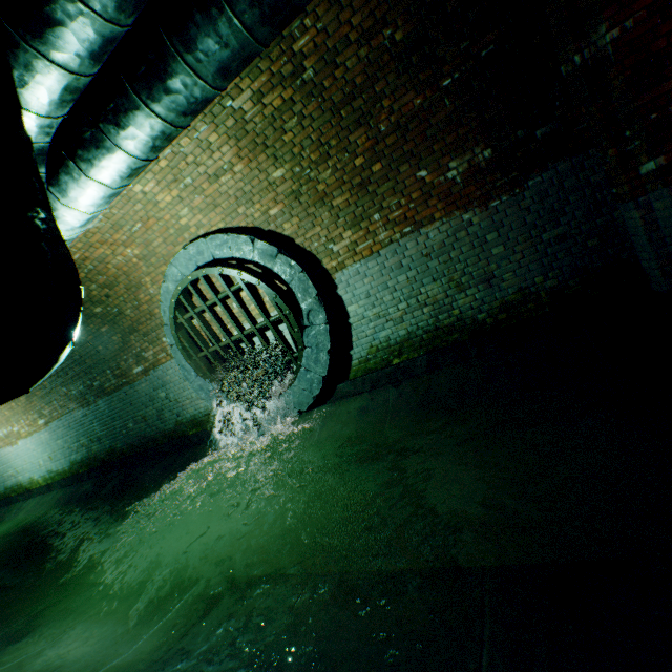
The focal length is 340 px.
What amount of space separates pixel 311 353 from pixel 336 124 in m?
3.18

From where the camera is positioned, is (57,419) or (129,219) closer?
(129,219)

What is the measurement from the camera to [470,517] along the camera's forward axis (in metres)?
2.52

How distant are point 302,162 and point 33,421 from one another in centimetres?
1121

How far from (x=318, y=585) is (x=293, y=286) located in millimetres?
3839

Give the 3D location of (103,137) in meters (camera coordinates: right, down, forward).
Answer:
(-2.03, -1.74, 2.94)

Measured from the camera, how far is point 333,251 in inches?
201

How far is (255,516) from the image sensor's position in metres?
4.04

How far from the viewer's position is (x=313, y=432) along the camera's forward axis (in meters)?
5.31

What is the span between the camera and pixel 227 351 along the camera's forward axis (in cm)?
608

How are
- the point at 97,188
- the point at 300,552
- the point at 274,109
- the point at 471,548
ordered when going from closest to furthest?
the point at 471,548, the point at 300,552, the point at 97,188, the point at 274,109

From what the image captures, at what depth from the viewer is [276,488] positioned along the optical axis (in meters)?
4.52

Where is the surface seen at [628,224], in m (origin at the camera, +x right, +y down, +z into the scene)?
(3.15, -1.21, 3.62)

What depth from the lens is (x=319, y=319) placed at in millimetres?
5176

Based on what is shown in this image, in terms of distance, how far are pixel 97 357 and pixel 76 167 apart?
6055 millimetres

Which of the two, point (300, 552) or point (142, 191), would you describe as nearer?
point (300, 552)

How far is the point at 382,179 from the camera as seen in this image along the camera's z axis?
4.51 metres

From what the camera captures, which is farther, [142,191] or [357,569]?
[142,191]

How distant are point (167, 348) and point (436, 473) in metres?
5.94

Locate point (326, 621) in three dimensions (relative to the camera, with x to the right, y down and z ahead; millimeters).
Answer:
(-60, 1720, 2027)

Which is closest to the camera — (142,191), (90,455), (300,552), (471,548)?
(471,548)

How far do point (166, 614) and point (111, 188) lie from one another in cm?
390

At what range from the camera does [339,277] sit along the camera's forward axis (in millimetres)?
5180
